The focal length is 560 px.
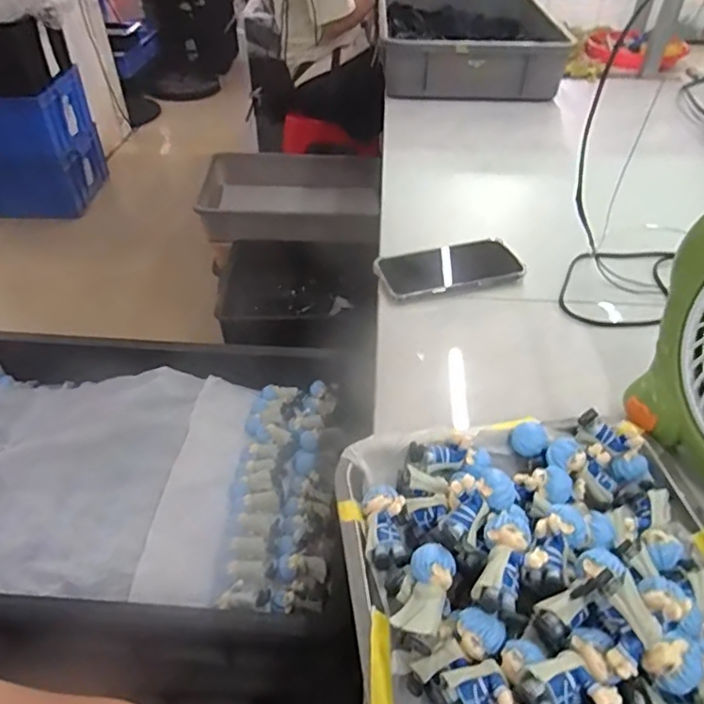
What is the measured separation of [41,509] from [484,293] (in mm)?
590

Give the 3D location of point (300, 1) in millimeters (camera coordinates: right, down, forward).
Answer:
(-135, -925, 1531)

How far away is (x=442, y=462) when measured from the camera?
0.42 m

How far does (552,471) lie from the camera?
400mm

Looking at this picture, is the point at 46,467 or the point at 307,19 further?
the point at 307,19

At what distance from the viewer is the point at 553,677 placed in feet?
0.88

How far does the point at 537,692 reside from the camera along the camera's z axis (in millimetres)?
268

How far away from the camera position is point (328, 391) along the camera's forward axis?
828 mm

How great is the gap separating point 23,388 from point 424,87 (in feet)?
2.78

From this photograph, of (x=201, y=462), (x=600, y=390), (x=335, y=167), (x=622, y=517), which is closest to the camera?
(x=622, y=517)

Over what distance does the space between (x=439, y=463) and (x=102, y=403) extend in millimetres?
554

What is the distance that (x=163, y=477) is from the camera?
27.66 inches

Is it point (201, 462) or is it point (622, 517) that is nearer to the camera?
point (622, 517)

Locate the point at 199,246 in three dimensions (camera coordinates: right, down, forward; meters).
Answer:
(-0.589, -0.406, 2.195)

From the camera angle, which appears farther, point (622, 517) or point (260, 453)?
point (260, 453)

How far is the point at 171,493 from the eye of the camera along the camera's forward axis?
2.222 feet

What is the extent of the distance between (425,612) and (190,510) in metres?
0.42

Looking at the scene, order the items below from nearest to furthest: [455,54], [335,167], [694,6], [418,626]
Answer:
[418,626], [455,54], [694,6], [335,167]

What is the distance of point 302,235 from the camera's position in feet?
4.82

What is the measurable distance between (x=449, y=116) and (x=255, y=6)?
1.46m

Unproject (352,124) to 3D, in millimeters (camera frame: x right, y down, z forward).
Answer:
(2, -747, 1890)

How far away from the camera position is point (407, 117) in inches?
39.96

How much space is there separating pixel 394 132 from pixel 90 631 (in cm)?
83.0
